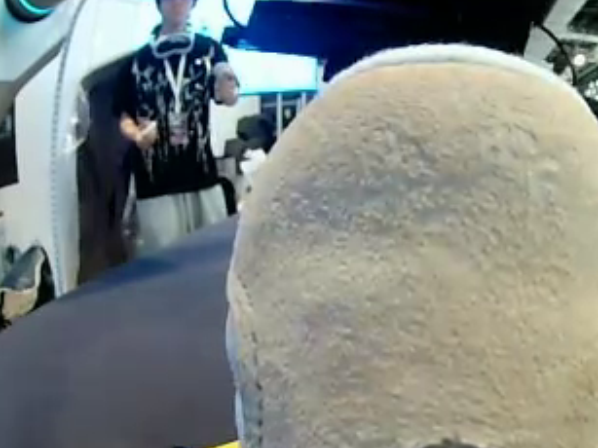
Camera distance of the surface at [106, 355], in mm? No need to be exact.
=> 246 mm
Camera distance of the surface at [166, 248], in mm? No need to be exact.
=> 538 mm
Camera distance of the surface at [484, 390], in mm? No need to be exact.
=> 45 mm
Camera distance of the surface at [343, 34], in mm? No need to be exact.
=> 125 mm
